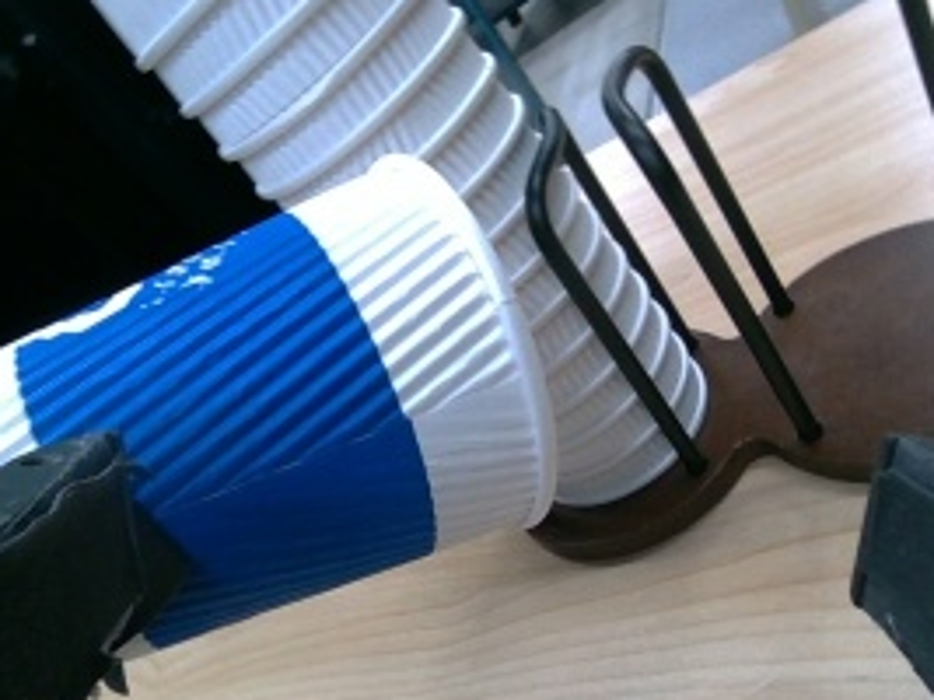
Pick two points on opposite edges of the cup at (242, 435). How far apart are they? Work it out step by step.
True span ≈ 6.0 cm
Endpoints: (165, 276), (318, 590)
Apparent span = √((318 - 165)² + (590 - 276)²) = 349 px
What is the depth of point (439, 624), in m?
0.312
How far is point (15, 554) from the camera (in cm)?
6.8
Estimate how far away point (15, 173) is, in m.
1.223
